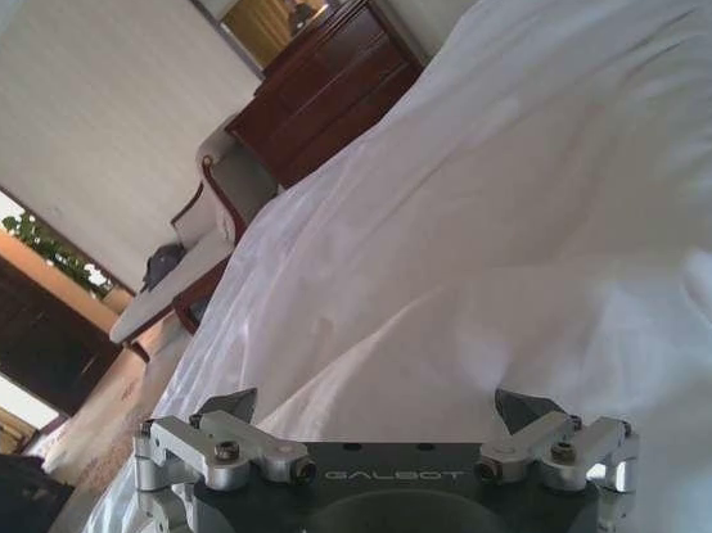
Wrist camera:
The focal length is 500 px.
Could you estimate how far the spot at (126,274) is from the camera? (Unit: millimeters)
4232 millimeters

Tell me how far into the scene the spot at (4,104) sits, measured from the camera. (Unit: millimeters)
3499 millimeters

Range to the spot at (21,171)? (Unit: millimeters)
3783 millimeters

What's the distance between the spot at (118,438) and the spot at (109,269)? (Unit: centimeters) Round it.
167 centimeters

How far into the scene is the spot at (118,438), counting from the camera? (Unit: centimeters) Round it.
308 centimeters

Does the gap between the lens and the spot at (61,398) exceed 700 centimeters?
no

